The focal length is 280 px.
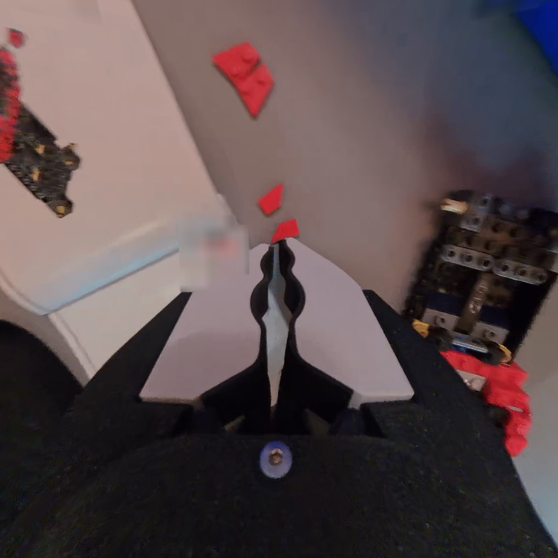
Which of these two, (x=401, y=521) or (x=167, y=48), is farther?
(x=167, y=48)

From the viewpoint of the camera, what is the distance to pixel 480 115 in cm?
12.0

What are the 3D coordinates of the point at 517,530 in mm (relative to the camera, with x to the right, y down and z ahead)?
(38, 40, 46)

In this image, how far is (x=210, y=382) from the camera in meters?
0.07

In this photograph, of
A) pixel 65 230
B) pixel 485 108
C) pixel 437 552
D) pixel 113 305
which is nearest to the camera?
pixel 437 552

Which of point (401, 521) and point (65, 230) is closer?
point (401, 521)

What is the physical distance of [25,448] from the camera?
0.17 metres

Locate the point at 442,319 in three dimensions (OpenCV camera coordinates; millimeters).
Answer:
(80, 20, 138)

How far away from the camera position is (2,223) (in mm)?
143

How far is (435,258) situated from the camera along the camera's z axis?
0.426ft

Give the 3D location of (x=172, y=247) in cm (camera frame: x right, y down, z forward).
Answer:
(-5.5, -1.7, 14.4)

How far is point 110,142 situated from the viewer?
0.13 meters

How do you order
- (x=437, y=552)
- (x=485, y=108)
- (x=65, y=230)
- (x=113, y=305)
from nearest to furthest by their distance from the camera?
(x=437, y=552), (x=485, y=108), (x=65, y=230), (x=113, y=305)

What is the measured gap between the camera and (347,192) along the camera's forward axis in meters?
0.14

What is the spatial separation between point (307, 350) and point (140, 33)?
15.8 centimetres

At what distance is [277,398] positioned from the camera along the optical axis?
16.8 centimetres

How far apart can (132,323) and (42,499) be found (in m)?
0.12

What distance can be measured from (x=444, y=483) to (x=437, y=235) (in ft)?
0.38

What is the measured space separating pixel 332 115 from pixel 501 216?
0.09 metres

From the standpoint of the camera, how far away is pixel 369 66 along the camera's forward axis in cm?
12.0

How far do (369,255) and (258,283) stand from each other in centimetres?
7.0

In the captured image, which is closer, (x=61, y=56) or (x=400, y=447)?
(x=400, y=447)

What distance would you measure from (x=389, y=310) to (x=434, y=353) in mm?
18
